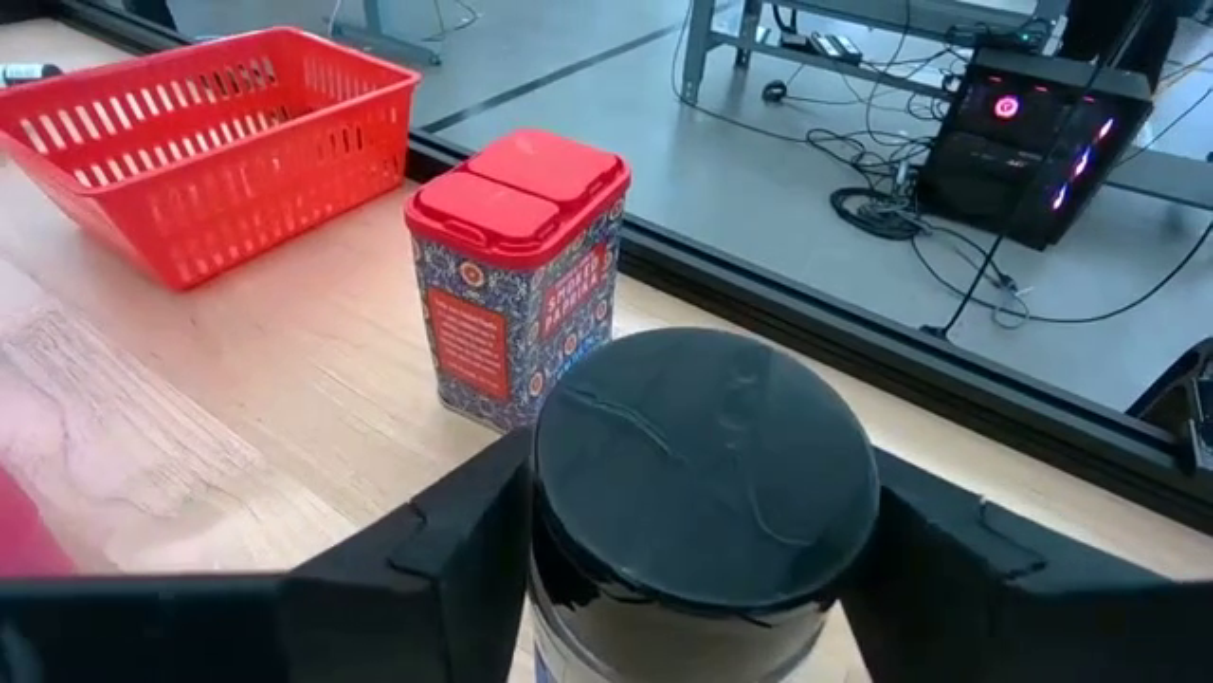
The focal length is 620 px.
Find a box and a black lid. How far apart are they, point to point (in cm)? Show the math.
Box: at (512, 221), depth ~ 16.7 cm
Black lid: at (706, 471), depth ~ 7.5 cm
Gap across the image ~ 6.2 cm
Depth gap = 16.7 - 7.5 = 9.2 cm
Straight-line distance = sqrt(gap across the image**2 + depth gap**2) = sqrt(6.2**2 + 9.2**2) = 11.1 cm
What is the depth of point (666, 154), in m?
2.289
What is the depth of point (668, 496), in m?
0.073
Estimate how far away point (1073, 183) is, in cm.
184.1
